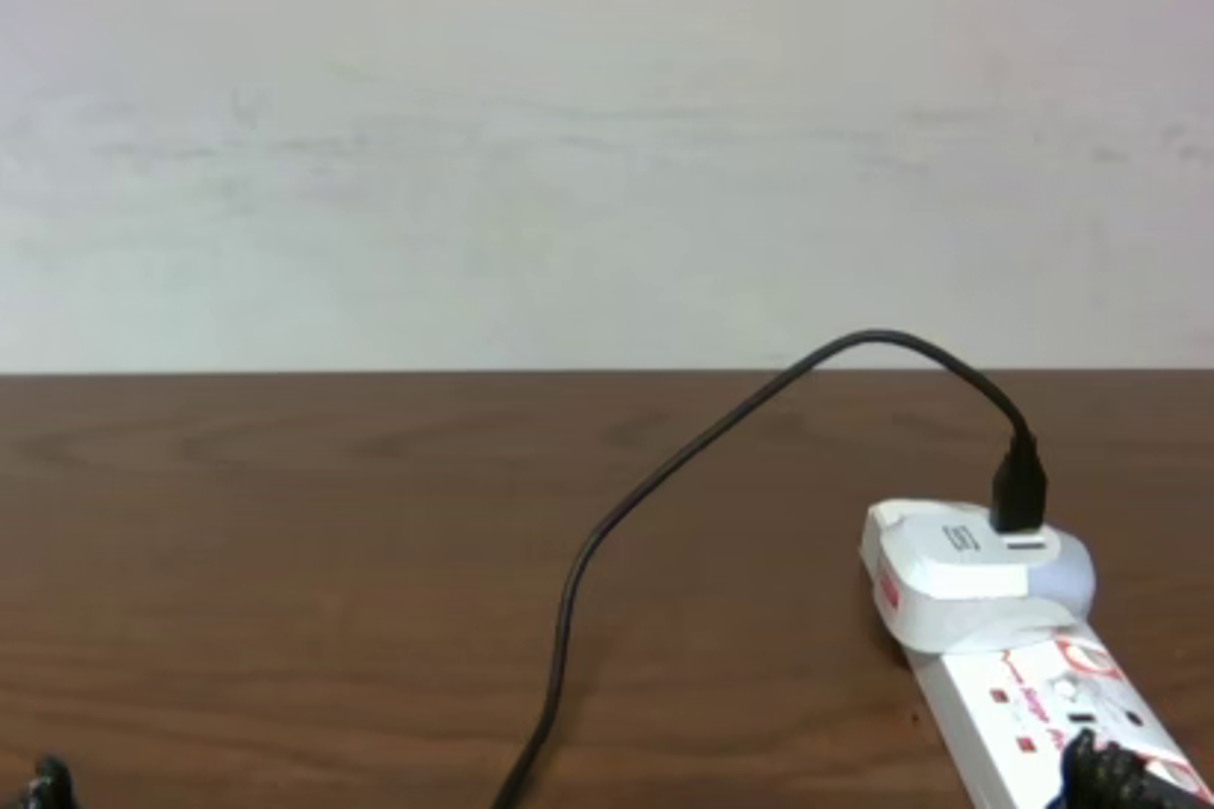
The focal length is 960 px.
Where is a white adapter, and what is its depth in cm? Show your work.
Pixel: (985, 594)
Edge pixels: (945, 738), (1109, 656)
Apparent span = √((1109 − 945)² + (738 − 656)²) = 183 px
Physical span ≈ 6.3 cm
Depth = focal length × physical span / apparent span = 960 × 6.3 / 183 = 33.0 cm
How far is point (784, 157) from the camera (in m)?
0.544
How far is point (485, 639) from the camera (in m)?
0.384
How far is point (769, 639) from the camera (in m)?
0.378
